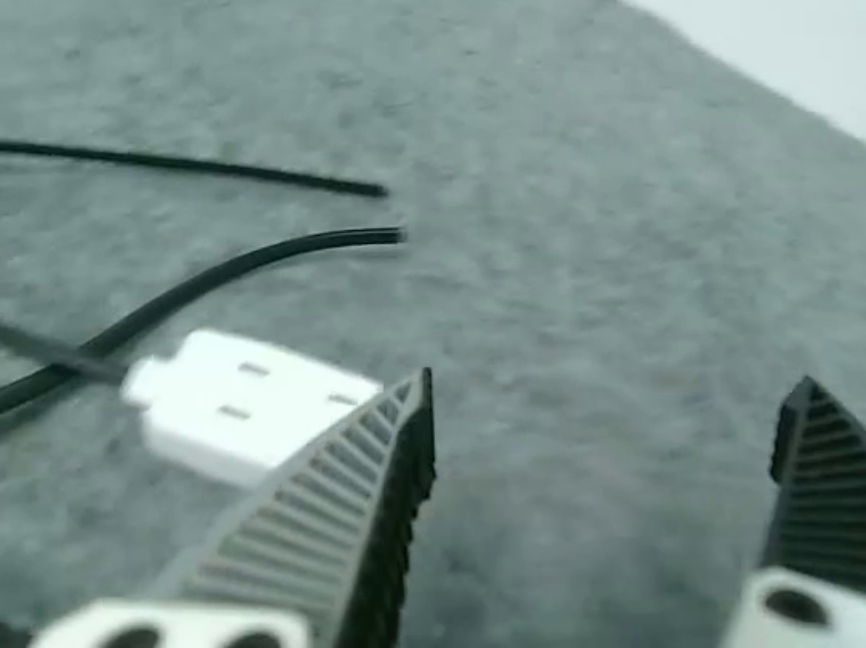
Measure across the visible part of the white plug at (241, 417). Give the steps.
Actual span ~ 3.3 cm
Opposite edges: (220, 479), (267, 343)
Apparent span = sqrt((267 - 220)**2 + (479 - 343)**2) = 144 px
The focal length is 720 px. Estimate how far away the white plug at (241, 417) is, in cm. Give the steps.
Depth = focal length * actual span / apparent span = 720 * 3.3 / 144 = 16.5 cm
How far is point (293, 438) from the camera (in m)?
0.164
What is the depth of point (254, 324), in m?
0.200
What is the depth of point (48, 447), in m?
0.164
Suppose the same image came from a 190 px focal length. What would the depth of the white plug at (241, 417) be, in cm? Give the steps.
Depth = focal length * actual span / apparent span = 190 * 3.3 / 144 = 4.4 cm
